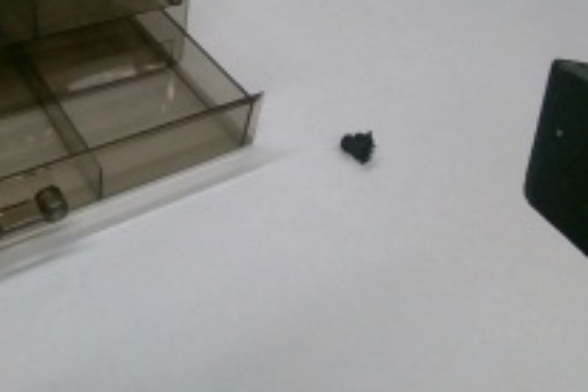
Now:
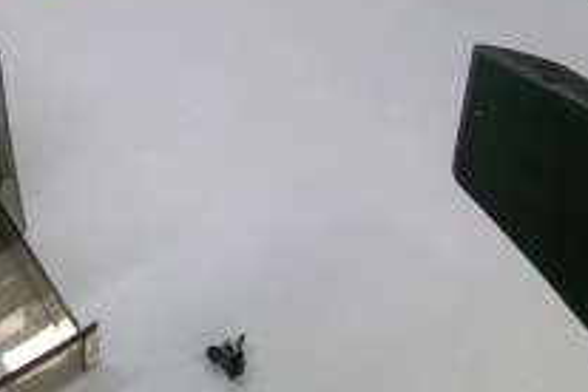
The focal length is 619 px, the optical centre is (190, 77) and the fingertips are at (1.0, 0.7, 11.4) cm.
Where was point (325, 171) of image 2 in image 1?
[423, 48]
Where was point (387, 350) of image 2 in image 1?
[489, 160]
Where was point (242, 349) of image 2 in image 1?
[371, 140]
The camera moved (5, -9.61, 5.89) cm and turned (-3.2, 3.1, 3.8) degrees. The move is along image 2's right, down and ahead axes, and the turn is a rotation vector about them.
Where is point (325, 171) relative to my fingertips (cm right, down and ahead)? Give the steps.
Same point in image 1: (423, 48)
Lens distortion: small
Corrected for the turn = (423, 48) rotated by (3.2, -3.1, -3.8) degrees = (383, 0)
Shift in y = 0 - 171 = -171 px
Pixels from centre = 0 - 77 = -77 px
Depth = (focal length * move down - pixels from centre * move ahead) / shift = (619 * (-9.61) - (-77) * 5.89) / (-171) = (-5948.59 - (-453.53)) / (-171) = -5495.06 / (-171) = 32.1 cm
Right of the camera = (x - centre x) * depth / focal length = (325 - 190) * 32.1 / 619 = 7.0 cm
Down from the camera = (y - centre y) * depth / focal length = (171 - 77) * 32.1 / 619 = 4.9 cm
From the fingertips = (right, down, depth) - fingertips = (7.0, 4.9, 32.1) - (1.0, 0.7, 11.4) = (6.0, 4.2, 20.7) cm
Between the fingers? no
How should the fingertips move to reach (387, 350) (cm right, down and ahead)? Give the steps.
Same point in image 1: (489, 160)
Lens distortion: small
Corrected for the turn = (489, 160) rotated by (3.2, -3.1, -3.8) degrees = (451, 105)
Shift in y = 105 - 350 = -245 px
Pixels from centre = 105 - 77 = 28 px
Depth = (focal length * move down - pixels from centre * move ahead) / shift = (619 * (-9.61) - 28 * 5.89) / (-245) = (-5948.59 - 164.92) / (-245) = -6113.51 / (-245) = 25.0 cm
Right of the camera = (x - centre x) * depth / focal length = (387 - 190) * 25.0 / 619 = 8.0 cm
Down from the camera = (y - centre y) * depth / focal length = (350 - 77) * 25.0 / 619 = 11.0 cm
From the fingertips = (right, down, depth) - fingertips = (8.0, 11.0, 25.0) - (1.0, 0.7, 11.4) = (7.0, 10.3, 13.6) cm
Between the fingers? no
